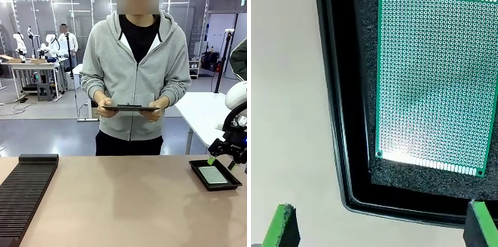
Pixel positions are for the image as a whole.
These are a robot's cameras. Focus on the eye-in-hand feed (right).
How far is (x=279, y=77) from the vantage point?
0.246m

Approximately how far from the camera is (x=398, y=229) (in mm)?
256

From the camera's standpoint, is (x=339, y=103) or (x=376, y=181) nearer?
(x=339, y=103)

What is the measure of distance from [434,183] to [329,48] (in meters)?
0.122

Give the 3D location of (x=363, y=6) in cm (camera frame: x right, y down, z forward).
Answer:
(-0.7, -8.0, 19.6)

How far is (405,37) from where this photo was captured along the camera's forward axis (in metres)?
0.190

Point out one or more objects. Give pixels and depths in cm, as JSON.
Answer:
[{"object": "PCB", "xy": [440, 78], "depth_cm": 18.9}, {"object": "shallow black tray", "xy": [339, 72], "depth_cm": 19.9}]

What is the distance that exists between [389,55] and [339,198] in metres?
0.141

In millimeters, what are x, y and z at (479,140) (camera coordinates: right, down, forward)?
(70, 11, 193)

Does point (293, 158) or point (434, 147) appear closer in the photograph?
point (434, 147)

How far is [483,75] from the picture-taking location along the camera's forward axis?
0.583 ft

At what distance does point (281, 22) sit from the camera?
228 millimetres

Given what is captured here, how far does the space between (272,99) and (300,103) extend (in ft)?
0.102

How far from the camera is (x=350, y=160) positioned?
0.222 meters

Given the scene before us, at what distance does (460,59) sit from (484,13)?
0.033 m

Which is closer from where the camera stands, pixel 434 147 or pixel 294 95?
pixel 434 147

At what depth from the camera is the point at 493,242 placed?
99 mm

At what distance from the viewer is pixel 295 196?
28.9cm
